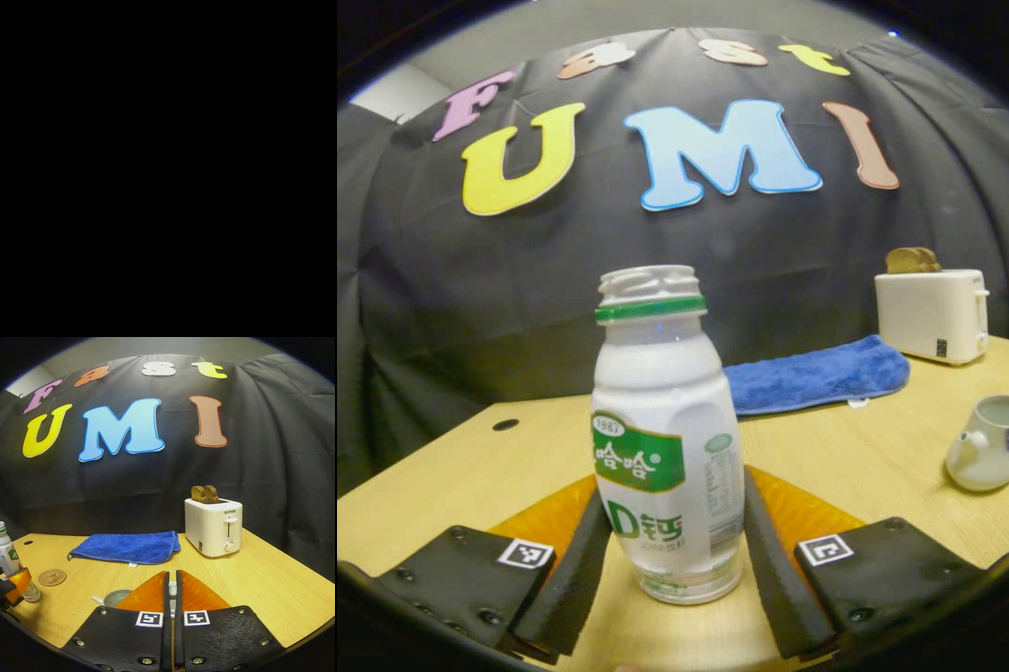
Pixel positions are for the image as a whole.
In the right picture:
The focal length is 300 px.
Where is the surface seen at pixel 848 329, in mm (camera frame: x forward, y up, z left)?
(542, 16, -363)

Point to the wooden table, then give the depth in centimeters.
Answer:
(875, 462), 21.1 centimeters

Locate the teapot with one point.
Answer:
(990, 440)

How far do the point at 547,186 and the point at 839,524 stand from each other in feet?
2.291

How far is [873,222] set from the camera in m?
0.500

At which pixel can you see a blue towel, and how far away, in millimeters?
(818, 372), 404 millimeters

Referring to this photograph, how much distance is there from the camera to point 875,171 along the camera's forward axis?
0.479 metres

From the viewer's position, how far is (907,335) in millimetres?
446

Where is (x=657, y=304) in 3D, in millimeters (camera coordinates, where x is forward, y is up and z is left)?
(91, 11, 5)

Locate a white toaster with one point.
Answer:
(933, 314)

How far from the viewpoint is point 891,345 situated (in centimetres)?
49.5

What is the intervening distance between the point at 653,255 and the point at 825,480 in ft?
1.579

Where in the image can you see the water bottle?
(665, 438)

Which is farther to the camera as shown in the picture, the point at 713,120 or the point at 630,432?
the point at 713,120

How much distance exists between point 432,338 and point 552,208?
18.72 inches

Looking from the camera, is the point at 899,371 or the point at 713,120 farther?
the point at 713,120

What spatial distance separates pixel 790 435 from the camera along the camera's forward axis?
307mm

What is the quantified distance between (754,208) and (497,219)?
544 millimetres

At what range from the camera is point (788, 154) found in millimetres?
484

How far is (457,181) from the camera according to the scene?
51.9 centimetres

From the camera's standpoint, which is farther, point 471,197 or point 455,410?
point 455,410

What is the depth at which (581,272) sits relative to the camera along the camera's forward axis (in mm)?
544
